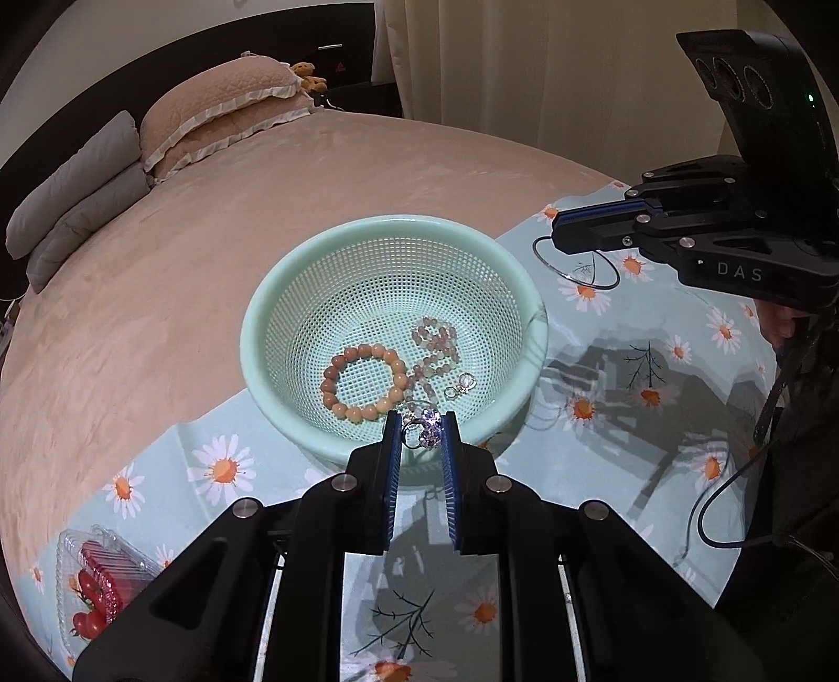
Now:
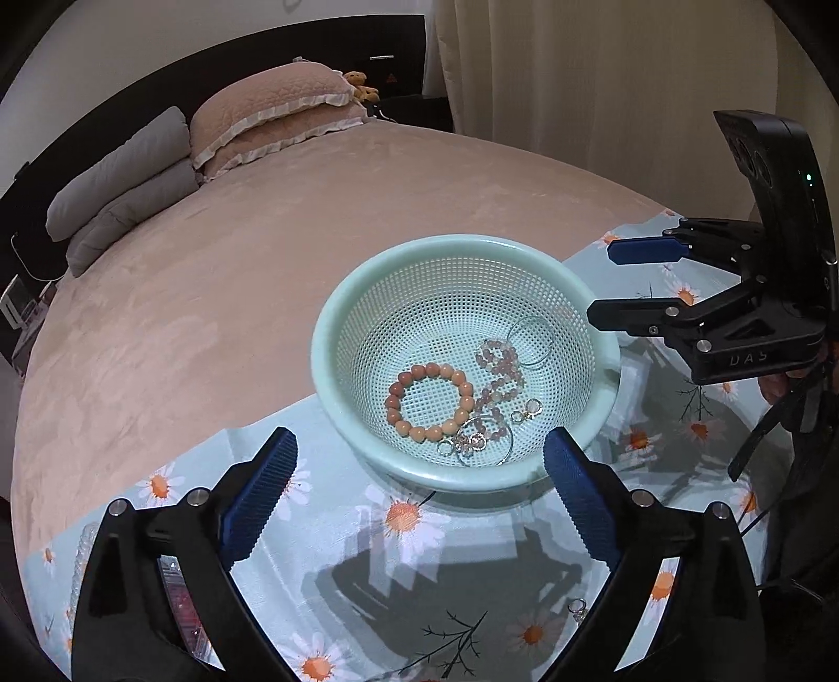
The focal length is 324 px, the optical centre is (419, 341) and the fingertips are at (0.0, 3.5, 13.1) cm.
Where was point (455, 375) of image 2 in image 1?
[387, 355]
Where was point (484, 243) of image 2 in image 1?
[413, 223]
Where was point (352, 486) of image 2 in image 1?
[293, 471]
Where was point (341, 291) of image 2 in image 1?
[269, 281]
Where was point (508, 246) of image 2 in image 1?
[438, 224]
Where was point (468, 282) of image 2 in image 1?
[401, 262]
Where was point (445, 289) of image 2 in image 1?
[376, 271]
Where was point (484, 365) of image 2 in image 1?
[419, 342]
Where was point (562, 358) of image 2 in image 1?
[495, 331]
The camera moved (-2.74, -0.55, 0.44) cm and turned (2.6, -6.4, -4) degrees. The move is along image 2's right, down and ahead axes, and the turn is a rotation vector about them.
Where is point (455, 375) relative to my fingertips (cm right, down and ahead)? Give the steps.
Same point in image 1: (387, 355)
Lens distortion: small
Without the rotation = (387, 355) rotated by (-2.6, 6.4, 4) degrees = (422, 369)
Shift in x = 422 - 455 = -33 px
Pixels from centre = 422 - 419 = 3 px
Depth = (focal length * move right - pixels from centre * move ahead) / shift = (324 * (-2.74) - 3 * 0.44) / (-33) = (-887.76 - 1.32) / (-33) = -889.08 / (-33) = 26.9 cm
Right of the camera = (x - centre x) * depth / focal length = (455 - 419) * 26.9 / 324 = 3.0 cm
Down from the camera = (y - centre y) * depth / focal length = (375 - 341) * 26.9 / 324 = 2.8 cm
Offset = (right, down, depth) - fingertips = (3.0, 2.8, 26.9) - (0.0, 3.5, 13.1) = (3.0, -0.7, 13.8) cm
Between the fingers? no
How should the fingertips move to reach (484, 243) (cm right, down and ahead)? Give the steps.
Same point in image 1: (413, 223)
Lens distortion: too large to triangulate
Depth by eye: about 26.5 cm
Right of the camera: about 5.6 cm
Down from the camera: about -8.4 cm
Offset = (right, down, depth) - fingertips = (5.6, -8.4, 26.5) - (0.0, 3.5, 13.1) = (5.6, -11.9, 13.4) cm
Between the fingers? no
